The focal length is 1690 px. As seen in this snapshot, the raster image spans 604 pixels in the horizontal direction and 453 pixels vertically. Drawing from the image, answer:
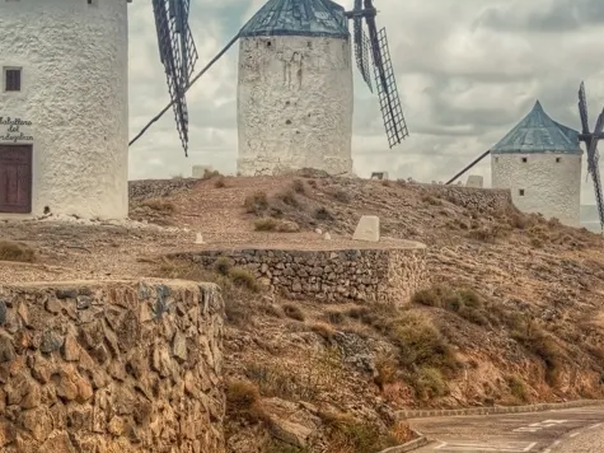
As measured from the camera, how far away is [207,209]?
55.7m

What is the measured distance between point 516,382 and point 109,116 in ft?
39.2

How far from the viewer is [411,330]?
1537 inches

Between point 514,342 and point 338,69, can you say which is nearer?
point 514,342

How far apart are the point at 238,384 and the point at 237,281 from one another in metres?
13.0

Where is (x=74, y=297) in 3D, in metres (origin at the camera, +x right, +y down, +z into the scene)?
(-1.61, 0.50, 12.14)

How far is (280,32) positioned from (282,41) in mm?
362

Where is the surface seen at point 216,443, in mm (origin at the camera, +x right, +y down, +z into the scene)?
(-747, 1912, 15013)

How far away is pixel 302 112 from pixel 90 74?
2605 centimetres

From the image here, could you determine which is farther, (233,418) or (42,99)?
(42,99)

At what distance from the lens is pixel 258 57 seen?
67.0m

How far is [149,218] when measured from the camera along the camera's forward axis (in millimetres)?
49523

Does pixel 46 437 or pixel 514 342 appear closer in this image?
pixel 46 437

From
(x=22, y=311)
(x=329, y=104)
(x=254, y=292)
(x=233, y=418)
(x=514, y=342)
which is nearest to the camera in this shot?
(x=22, y=311)

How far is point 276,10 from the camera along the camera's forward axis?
67.6 metres

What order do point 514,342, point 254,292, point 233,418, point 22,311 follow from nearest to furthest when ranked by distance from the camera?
point 22,311
point 233,418
point 254,292
point 514,342

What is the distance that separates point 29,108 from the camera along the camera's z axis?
4051 centimetres

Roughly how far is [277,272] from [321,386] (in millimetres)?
10699

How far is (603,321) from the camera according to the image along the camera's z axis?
173 ft

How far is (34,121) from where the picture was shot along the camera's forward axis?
133 feet

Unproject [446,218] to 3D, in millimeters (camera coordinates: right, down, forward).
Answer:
(5796, -330, 67324)

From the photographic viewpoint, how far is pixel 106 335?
40.8ft

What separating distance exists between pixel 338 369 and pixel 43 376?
20.2 m
